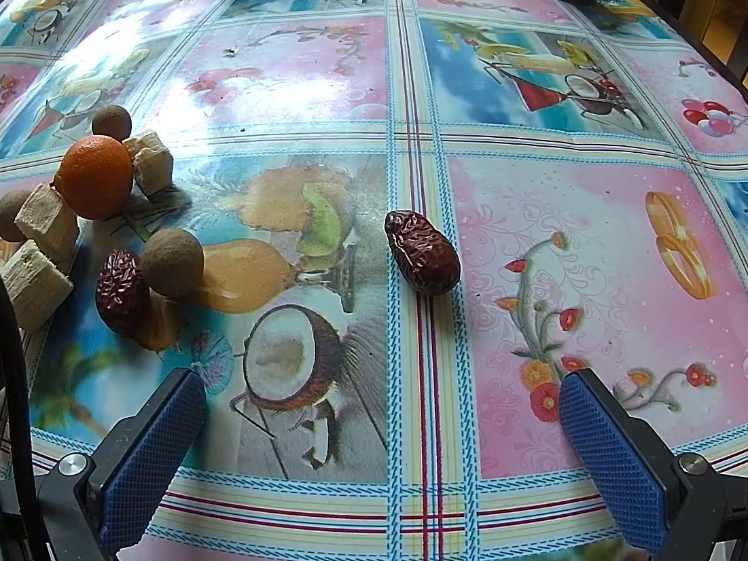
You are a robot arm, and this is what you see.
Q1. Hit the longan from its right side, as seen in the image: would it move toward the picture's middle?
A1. no

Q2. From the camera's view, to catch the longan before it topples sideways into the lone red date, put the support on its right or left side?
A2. right

